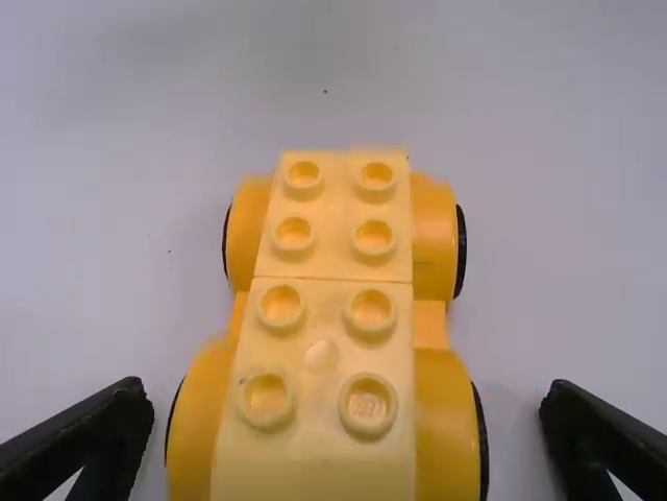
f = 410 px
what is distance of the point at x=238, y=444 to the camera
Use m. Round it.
Approximately 0.06 m.
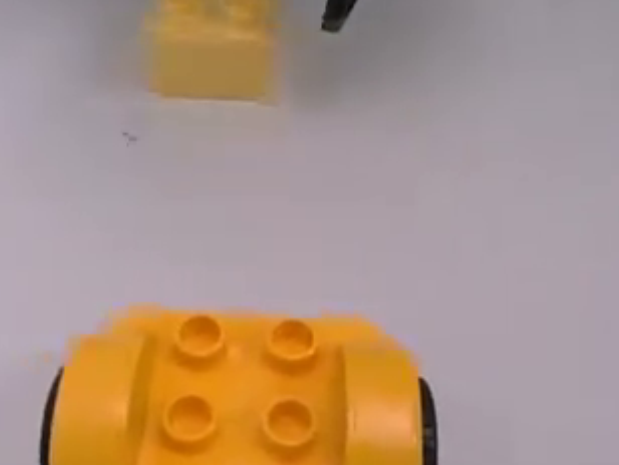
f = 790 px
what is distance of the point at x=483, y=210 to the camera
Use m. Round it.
Approximately 0.19 m.
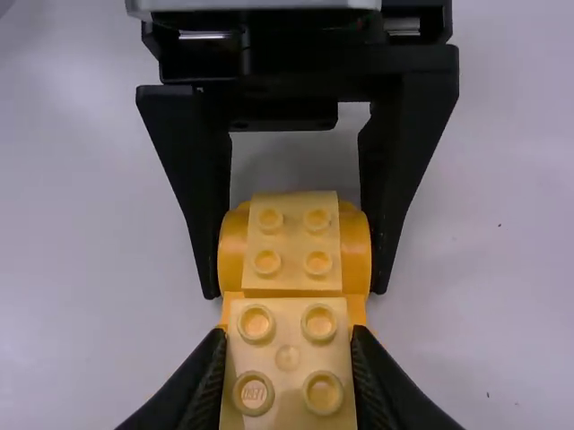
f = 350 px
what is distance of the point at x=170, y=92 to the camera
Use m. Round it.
Approximately 0.11 m.
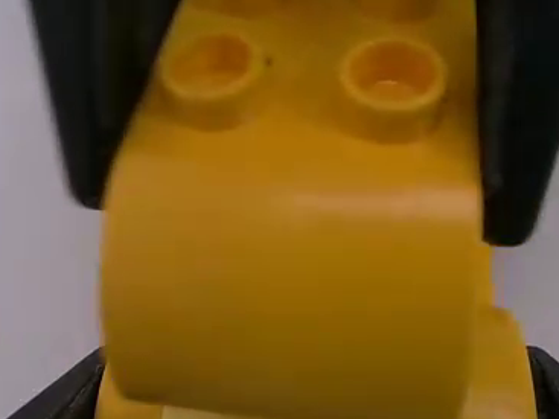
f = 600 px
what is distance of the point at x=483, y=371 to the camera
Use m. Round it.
Approximately 0.07 m.
